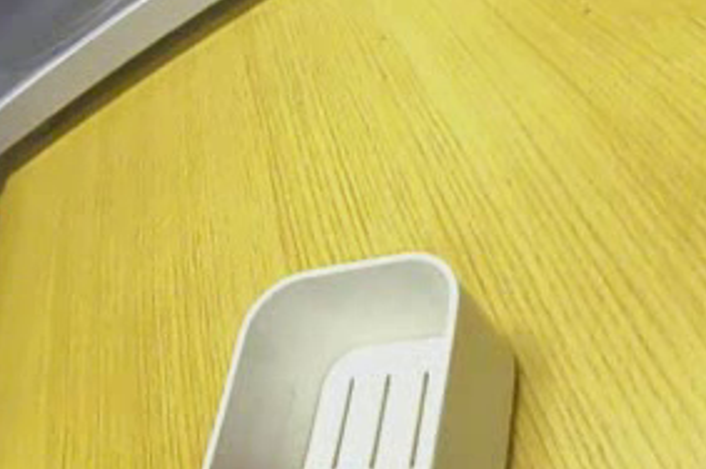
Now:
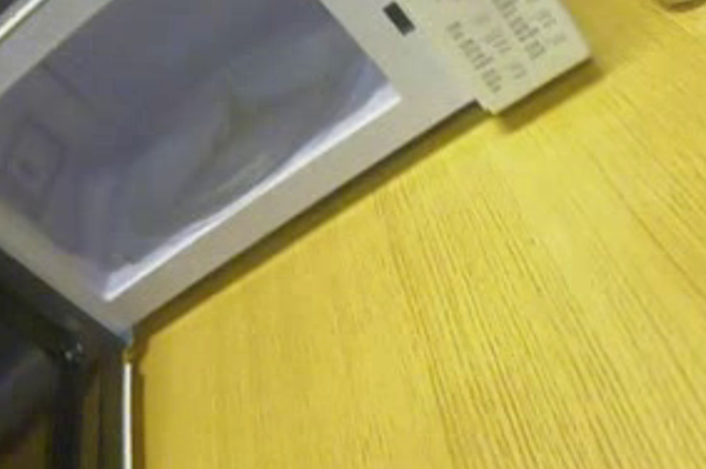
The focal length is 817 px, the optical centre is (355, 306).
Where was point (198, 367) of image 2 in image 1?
[49, 194]
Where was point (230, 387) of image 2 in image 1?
[76, 207]
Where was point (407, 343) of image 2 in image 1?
[249, 141]
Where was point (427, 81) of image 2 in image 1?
out of view
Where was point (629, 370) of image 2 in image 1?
[471, 139]
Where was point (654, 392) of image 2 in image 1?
[496, 156]
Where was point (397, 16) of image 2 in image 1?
out of view
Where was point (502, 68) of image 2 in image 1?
out of view
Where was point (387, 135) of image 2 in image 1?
out of view
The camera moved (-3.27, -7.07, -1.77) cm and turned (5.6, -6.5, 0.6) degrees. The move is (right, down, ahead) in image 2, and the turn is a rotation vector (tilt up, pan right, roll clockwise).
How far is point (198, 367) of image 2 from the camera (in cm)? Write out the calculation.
In image 1: (49, 194)
Lens distortion: too large to triangulate
Depth ~ 49.4 cm
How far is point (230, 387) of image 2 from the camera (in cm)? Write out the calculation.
In image 1: (76, 207)
Lens distortion: too large to triangulate
Depth ~ 46.1 cm
